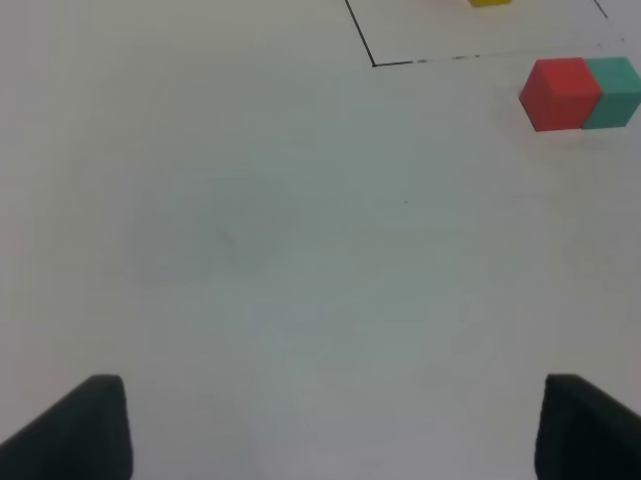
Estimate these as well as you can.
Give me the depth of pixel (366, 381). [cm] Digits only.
35.6
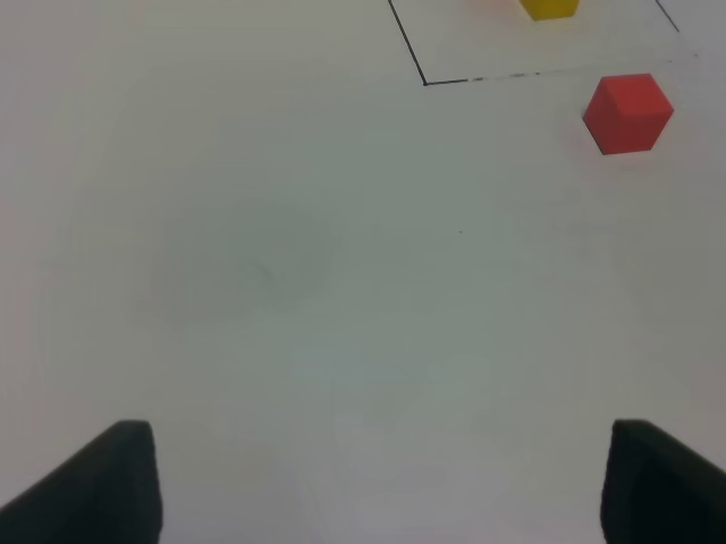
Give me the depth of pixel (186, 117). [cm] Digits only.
47.2
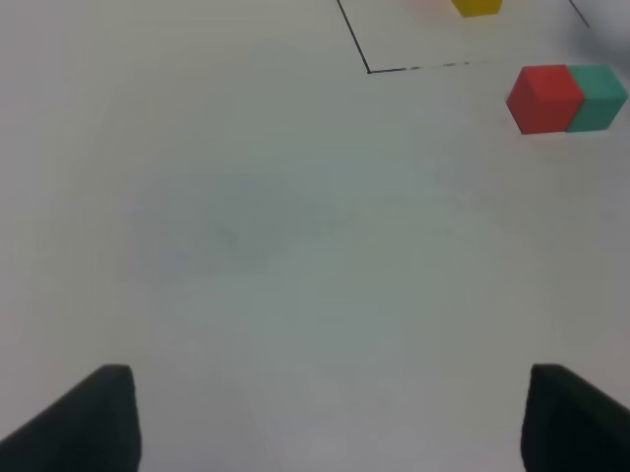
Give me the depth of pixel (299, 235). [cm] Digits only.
40.9
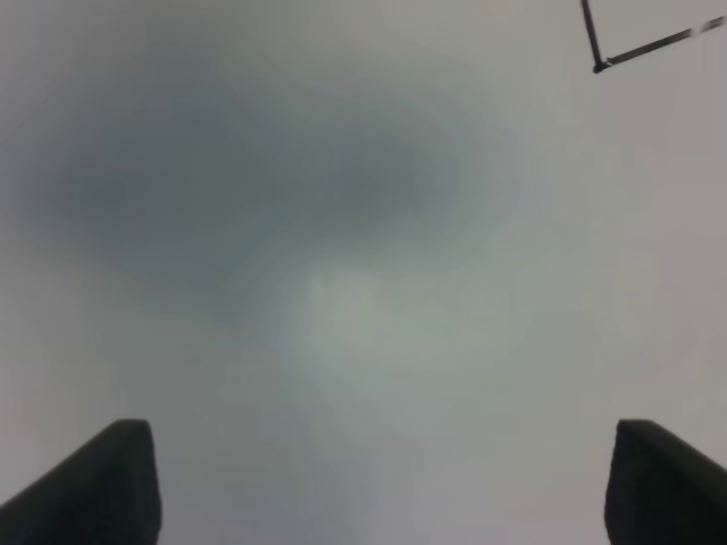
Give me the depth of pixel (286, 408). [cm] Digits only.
25.1
